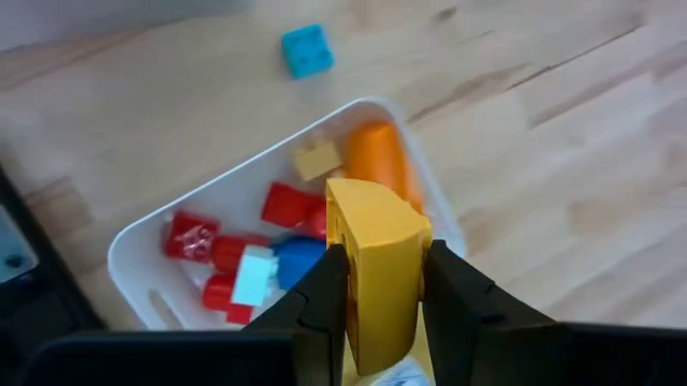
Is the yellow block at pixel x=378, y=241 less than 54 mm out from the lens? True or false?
false
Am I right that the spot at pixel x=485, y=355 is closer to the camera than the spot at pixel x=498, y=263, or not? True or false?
true
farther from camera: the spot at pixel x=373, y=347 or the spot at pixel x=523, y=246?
spot at pixel x=523, y=246
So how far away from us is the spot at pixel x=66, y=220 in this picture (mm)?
258
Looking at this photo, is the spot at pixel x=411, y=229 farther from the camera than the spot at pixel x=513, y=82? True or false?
false
